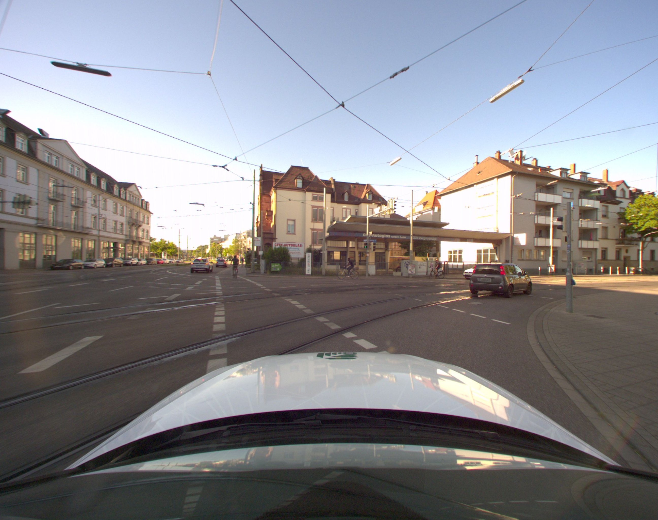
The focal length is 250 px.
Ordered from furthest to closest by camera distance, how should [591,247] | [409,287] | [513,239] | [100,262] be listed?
1. [100,262]
2. [591,247]
3. [513,239]
4. [409,287]

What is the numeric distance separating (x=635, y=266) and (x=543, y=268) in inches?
827

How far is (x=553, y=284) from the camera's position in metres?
16.9

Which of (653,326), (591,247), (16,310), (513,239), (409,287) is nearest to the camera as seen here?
(653,326)

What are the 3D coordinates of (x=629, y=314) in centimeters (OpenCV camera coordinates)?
(899, 168, 747)

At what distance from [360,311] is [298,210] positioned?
36.6m

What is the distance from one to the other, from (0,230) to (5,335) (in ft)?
125

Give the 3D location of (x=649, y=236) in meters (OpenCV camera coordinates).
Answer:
(51.20, -3.48, 39.92)

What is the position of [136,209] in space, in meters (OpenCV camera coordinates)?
(-47.15, -11.54, 58.98)

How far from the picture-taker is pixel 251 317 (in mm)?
6277

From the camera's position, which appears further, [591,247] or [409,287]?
[591,247]

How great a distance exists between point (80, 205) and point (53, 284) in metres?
37.0

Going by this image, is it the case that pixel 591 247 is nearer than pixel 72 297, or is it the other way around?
pixel 72 297

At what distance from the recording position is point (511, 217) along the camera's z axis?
98.9 feet

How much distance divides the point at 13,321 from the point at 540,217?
42.6 m

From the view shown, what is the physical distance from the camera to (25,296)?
8.98 metres

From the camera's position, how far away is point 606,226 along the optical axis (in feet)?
119

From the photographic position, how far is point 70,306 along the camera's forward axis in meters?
7.54

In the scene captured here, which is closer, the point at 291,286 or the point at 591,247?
the point at 291,286

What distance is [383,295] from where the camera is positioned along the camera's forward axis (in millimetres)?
10412

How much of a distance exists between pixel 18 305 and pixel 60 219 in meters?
41.2

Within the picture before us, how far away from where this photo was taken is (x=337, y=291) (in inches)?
465

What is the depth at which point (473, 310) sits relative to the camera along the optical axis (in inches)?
302
